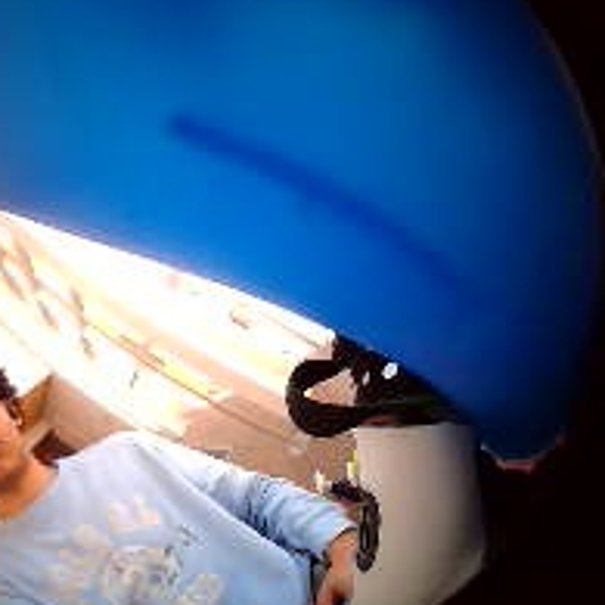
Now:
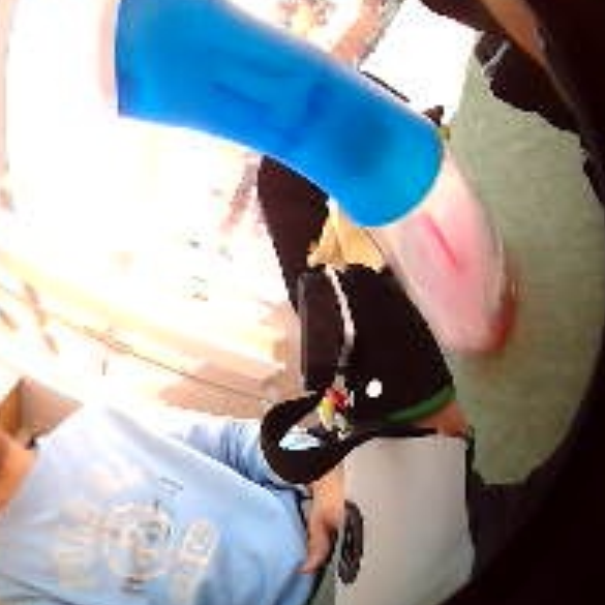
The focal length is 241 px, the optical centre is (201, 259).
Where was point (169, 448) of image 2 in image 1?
[193, 500]
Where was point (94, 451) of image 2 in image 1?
[115, 486]
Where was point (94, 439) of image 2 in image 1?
[117, 473]
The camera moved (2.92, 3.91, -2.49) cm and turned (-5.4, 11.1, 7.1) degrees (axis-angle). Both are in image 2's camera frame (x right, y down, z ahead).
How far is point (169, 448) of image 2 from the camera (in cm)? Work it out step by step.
In image 1: (193, 500)
Lens distortion: too large to triangulate
Estimated depth: about 32.5 cm
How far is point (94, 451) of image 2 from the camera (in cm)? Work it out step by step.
In image 1: (115, 486)
Lens distortion: too large to triangulate
Estimated depth: about 31.6 cm
